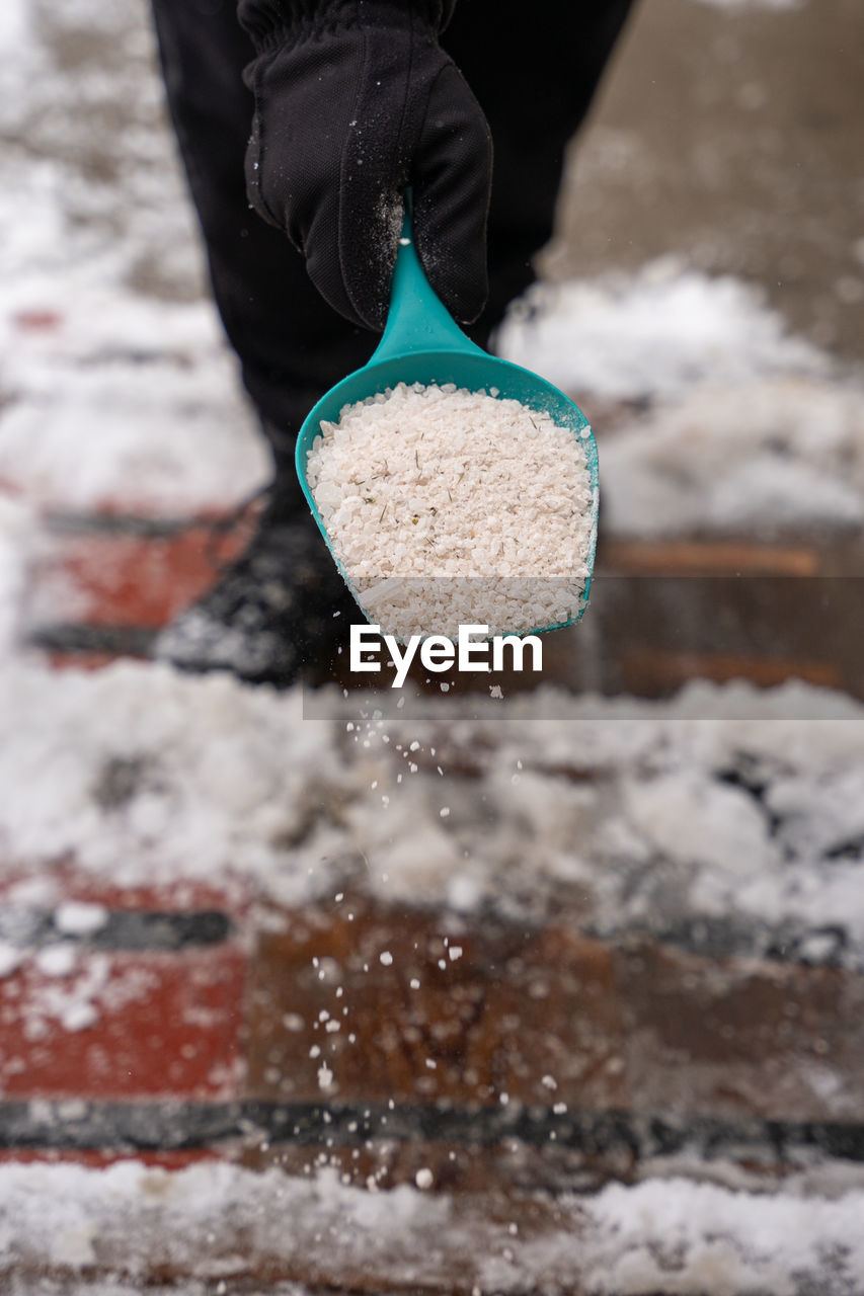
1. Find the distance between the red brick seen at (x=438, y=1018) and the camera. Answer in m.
Estimated at 0.681 metres.
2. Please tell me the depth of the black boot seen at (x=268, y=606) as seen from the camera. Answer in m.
0.822 metres, roughly.
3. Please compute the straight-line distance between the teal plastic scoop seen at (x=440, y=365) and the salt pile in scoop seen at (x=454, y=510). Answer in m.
It comes to 0.076 metres.
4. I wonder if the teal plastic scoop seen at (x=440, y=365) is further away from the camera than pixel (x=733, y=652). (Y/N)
N.
